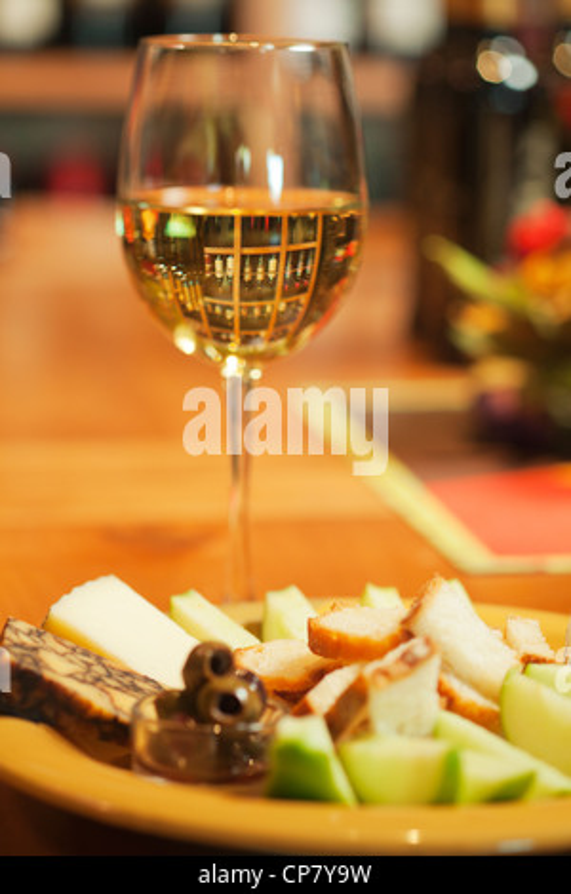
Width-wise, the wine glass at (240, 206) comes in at 8.8 centimetres.
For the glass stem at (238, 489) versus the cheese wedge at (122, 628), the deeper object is the glass stem.
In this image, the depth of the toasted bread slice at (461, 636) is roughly 61.0 centimetres.
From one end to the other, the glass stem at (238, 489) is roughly 8.4 centimetres.
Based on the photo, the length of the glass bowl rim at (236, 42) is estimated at 7.2 centimetres.
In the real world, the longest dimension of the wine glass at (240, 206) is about 19.8 centimetres.
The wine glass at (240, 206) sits 78.2 centimetres from the camera.
